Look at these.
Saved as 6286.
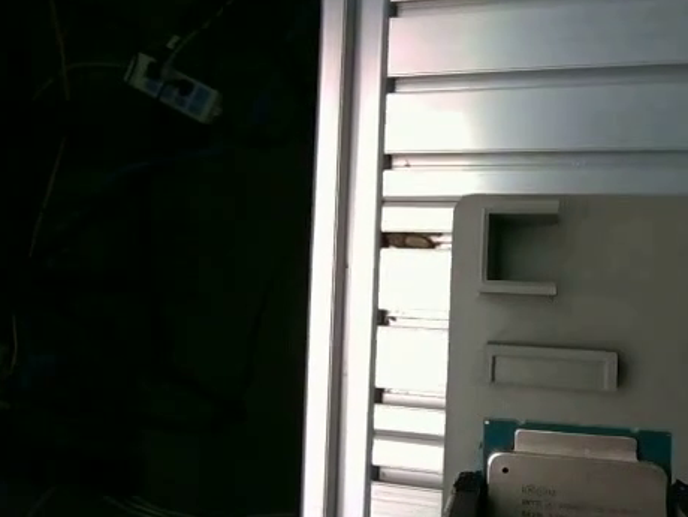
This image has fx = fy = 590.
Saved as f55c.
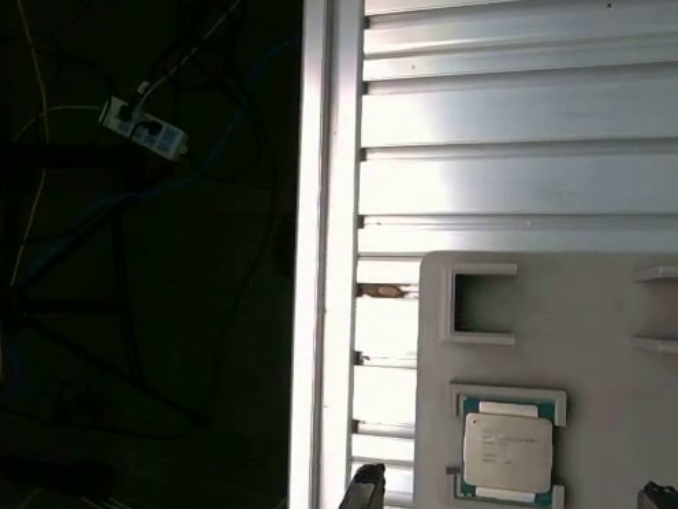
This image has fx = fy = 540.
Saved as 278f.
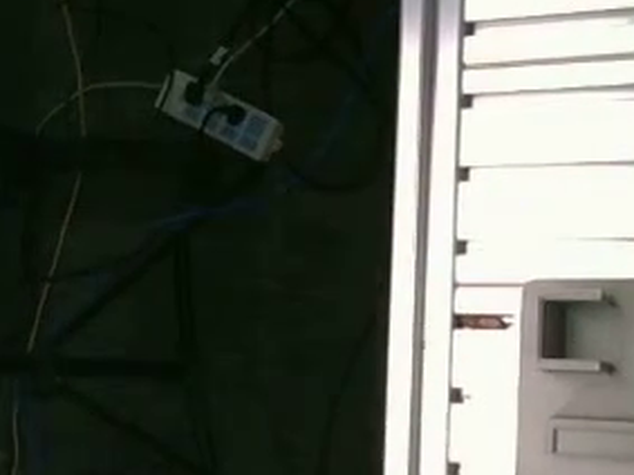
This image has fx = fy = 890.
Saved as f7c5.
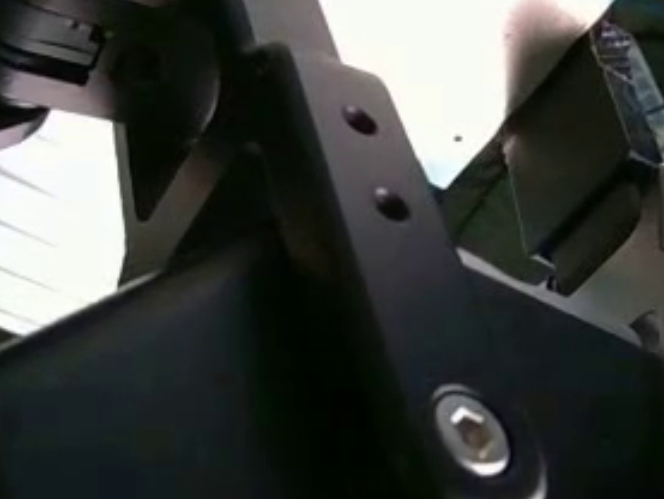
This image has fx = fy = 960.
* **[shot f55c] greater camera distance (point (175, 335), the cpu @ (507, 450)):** Point (175, 335).
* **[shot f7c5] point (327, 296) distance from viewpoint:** 0.078 m.
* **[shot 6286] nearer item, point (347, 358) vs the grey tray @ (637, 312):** The grey tray @ (637, 312).
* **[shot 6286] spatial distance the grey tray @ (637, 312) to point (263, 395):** 0.912 m.
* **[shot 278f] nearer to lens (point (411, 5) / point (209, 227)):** Point (411, 5).
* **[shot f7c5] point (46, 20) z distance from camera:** 0.108 m.
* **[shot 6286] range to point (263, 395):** 1.093 m.
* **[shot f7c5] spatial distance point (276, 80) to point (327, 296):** 0.026 m.
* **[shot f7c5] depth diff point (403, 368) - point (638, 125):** -0.066 m.
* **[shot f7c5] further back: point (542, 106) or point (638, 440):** Point (542, 106).
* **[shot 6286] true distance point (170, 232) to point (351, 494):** 0.960 m.
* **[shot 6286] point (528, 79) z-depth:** 0.282 m.
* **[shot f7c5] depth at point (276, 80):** 0.093 m.
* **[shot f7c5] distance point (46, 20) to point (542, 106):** 0.085 m.
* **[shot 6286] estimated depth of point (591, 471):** 0.139 m.
